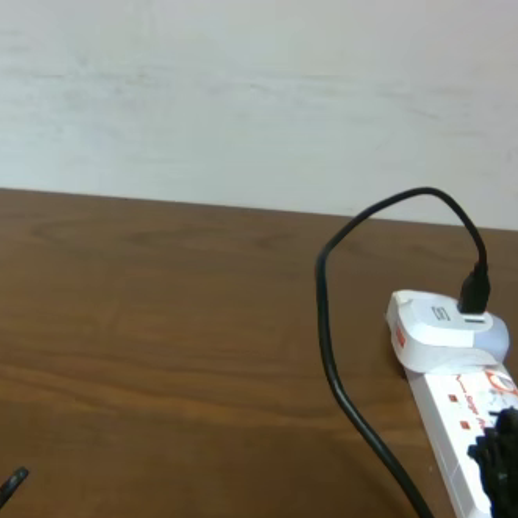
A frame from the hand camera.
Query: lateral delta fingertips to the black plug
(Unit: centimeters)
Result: 16.6 cm right
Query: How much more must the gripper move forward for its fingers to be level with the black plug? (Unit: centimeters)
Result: 23.0 cm
